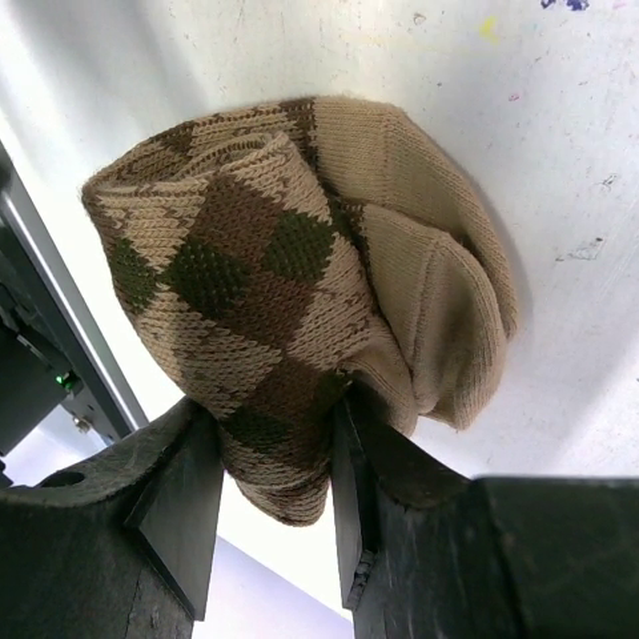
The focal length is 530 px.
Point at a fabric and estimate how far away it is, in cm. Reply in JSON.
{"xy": [301, 249], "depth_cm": 9.5}
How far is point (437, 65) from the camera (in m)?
0.089
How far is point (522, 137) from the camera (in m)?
0.090
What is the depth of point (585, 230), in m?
0.095
